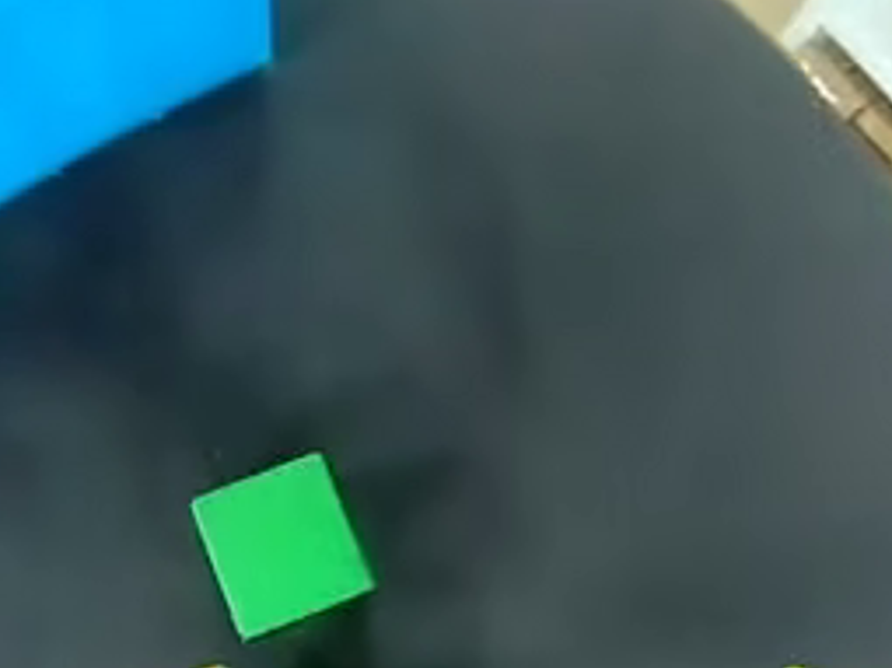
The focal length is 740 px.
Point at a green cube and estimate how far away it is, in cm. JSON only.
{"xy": [281, 543], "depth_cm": 13.4}
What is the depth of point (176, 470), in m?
0.159
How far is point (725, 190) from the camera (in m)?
0.212
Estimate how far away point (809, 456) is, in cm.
19.5
